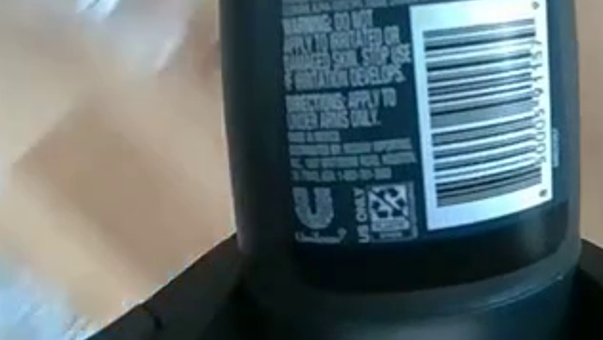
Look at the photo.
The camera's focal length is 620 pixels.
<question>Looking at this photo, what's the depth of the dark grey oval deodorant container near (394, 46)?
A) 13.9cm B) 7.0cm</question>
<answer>B</answer>
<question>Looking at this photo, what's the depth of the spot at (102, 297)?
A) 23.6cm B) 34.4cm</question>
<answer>A</answer>
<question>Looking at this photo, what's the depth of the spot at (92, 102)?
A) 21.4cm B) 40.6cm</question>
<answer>A</answer>
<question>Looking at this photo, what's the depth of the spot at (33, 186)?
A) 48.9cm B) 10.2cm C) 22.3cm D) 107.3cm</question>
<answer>C</answer>
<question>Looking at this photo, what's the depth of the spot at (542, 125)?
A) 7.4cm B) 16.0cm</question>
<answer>A</answer>
